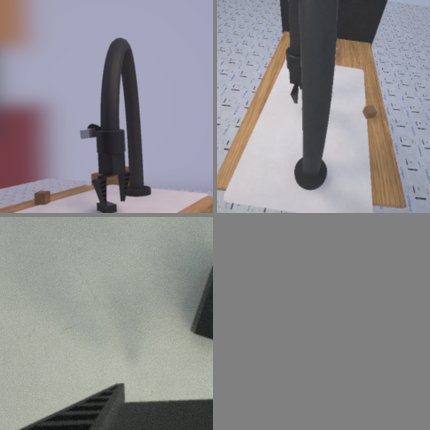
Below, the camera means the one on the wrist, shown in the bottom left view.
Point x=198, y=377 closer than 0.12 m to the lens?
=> no
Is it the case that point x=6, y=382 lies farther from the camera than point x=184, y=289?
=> yes
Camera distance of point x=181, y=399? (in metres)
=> approximately 0.188 m
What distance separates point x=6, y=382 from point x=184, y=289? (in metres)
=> approximately 0.143 m
